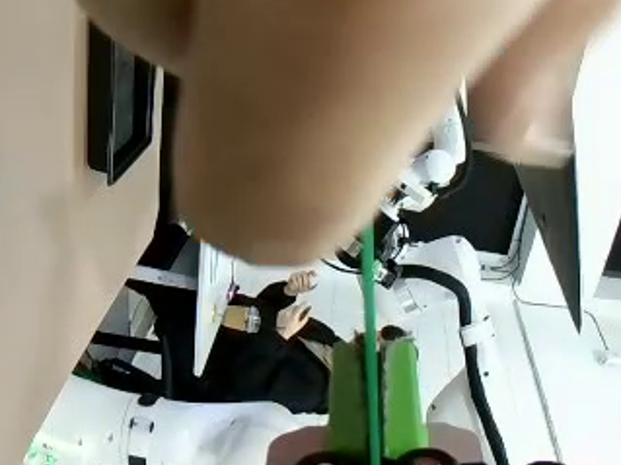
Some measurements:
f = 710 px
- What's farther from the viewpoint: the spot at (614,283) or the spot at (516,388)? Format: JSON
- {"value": "spot at (614,283)"}
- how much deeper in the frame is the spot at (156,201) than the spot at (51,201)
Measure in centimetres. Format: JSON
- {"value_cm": 37}
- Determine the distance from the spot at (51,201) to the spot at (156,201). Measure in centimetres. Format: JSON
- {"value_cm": 37}
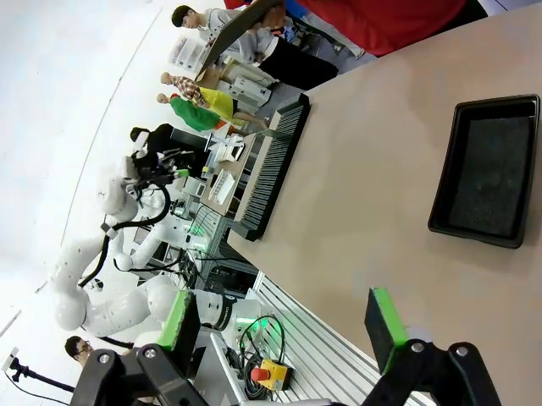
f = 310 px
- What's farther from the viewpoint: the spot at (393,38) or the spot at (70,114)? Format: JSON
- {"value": "spot at (70,114)"}
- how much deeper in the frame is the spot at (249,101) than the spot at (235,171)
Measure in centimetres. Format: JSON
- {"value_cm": 282}
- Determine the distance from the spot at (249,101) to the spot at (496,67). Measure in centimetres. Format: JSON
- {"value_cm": 491}
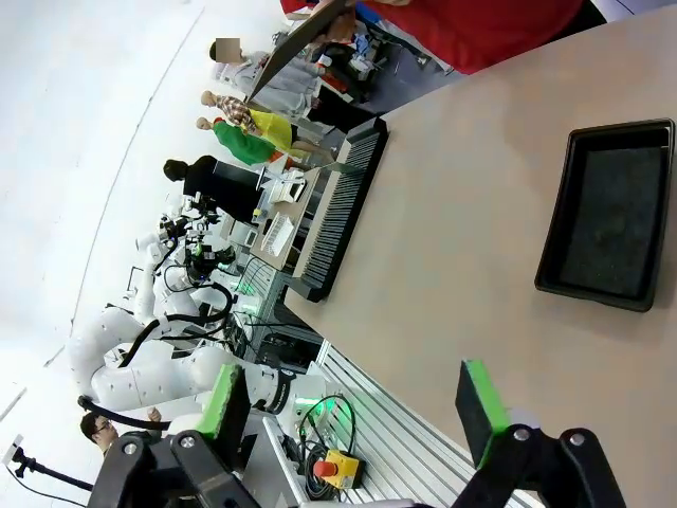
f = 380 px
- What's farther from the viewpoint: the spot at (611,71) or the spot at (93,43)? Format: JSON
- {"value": "spot at (93,43)"}
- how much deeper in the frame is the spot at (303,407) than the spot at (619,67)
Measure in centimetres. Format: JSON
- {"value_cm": 65}
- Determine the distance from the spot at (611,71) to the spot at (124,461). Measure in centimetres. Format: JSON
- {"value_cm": 57}
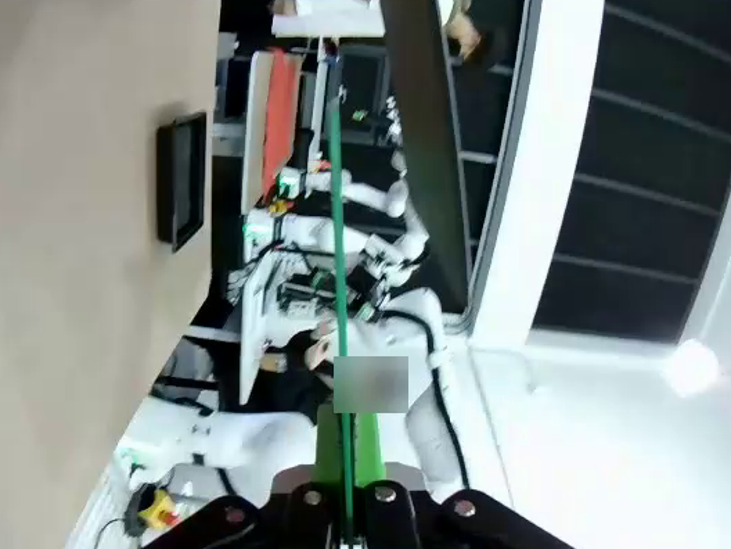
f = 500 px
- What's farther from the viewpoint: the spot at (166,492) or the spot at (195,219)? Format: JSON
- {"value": "spot at (166,492)"}
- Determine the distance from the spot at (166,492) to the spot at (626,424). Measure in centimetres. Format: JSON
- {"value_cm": 462}
